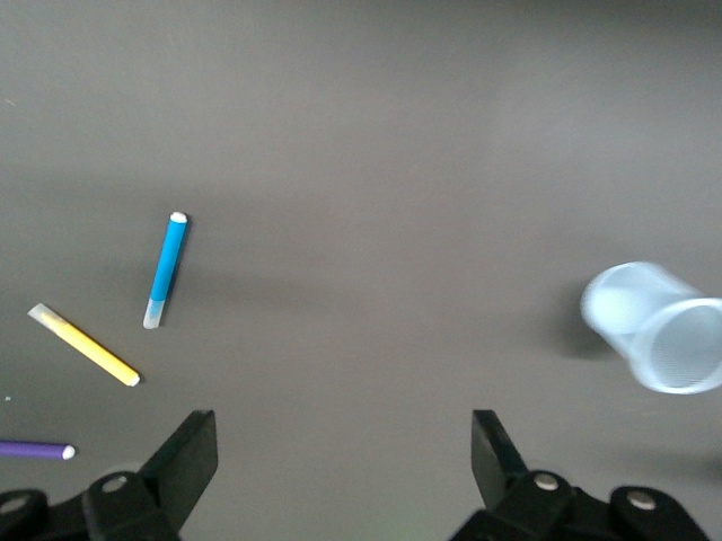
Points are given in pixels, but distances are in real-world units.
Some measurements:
The direct distance between the spot at pixel (54, 491) and the spot at pixel (135, 379) works out to 230 mm.
The direct distance between the spot at pixel (223, 324) and the spot at pixel (448, 90) works out to 329 mm.
The direct distance between the spot at pixel (316, 436) and the spot at pixel (29, 61) works out to 479 mm.
The camera sees the spot at pixel (332, 266) at a depth of 450 mm.
The z-distance from the camera to the spot at pixel (223, 324) is 475 mm.
Between the spot at pixel (54, 491) and the spot at pixel (448, 90), the lens is nearest to the spot at pixel (448, 90).
The z-distance from the camera to the spot at pixel (29, 61) is 394 mm.
